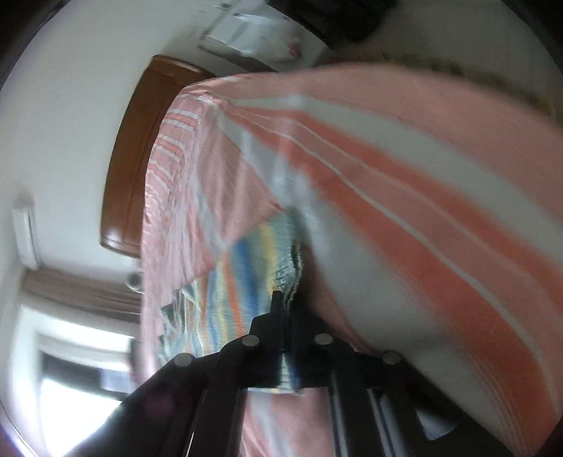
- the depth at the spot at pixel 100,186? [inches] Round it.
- 51 inches.
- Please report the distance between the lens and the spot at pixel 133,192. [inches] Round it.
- 54 inches.
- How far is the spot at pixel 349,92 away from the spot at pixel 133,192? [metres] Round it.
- 1.73 metres.
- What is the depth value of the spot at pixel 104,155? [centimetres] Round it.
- 118 centimetres.
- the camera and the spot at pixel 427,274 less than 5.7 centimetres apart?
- No.
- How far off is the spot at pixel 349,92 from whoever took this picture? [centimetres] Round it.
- 17 centimetres.
